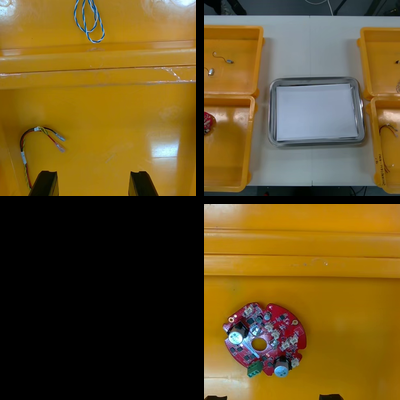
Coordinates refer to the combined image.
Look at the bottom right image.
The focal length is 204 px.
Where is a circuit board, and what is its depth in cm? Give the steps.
Pixel: (264, 338)
Edges: (240, 308), (291, 369)
Apparent span = √((291 - 240)² + (369 - 308)²) = 80 px
Real span ≈ 9.0 cm
Distance from the camera = focal length × real span / apparent span = 204 × 9.0 / 80 = 22.9 cm
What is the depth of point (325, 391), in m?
0.265
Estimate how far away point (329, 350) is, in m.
0.245
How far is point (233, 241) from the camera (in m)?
0.144
